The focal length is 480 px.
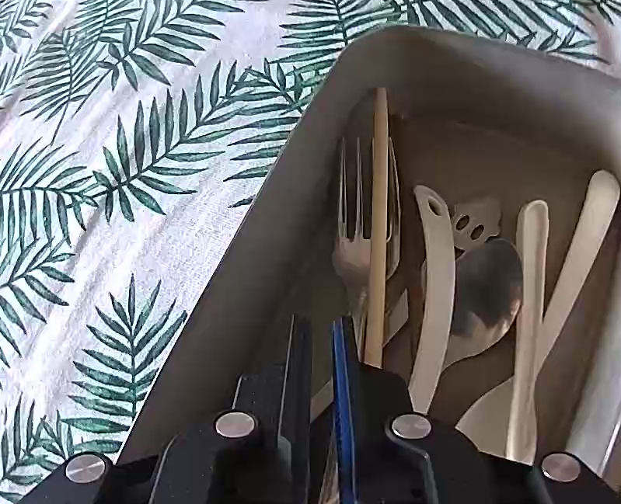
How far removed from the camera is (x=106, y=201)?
23.3 cm

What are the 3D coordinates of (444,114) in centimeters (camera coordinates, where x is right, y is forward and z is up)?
(5.6, 18.8, 5.7)

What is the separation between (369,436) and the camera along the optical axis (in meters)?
0.081

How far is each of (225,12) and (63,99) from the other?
124 millimetres

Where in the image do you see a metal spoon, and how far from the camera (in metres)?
(487, 289), 0.156 metres

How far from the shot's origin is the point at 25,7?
0.364m

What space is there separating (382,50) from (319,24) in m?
0.098

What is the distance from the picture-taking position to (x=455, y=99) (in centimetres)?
17.8

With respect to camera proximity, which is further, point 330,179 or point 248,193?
point 248,193

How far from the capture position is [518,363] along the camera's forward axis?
14.6cm

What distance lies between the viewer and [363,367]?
0.100m

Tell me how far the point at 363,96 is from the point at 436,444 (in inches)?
5.27

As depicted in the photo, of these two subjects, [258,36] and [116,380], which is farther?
[258,36]

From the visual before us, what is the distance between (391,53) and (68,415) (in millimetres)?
209

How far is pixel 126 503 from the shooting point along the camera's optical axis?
0.070 m

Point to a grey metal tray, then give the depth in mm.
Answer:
[479, 56], 155 mm

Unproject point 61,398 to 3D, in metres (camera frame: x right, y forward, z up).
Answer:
(-0.116, 0.196, -0.071)

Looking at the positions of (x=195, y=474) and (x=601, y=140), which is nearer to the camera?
(x=195, y=474)

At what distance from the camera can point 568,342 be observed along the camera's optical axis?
6.03 inches

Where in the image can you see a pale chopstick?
(380,196)
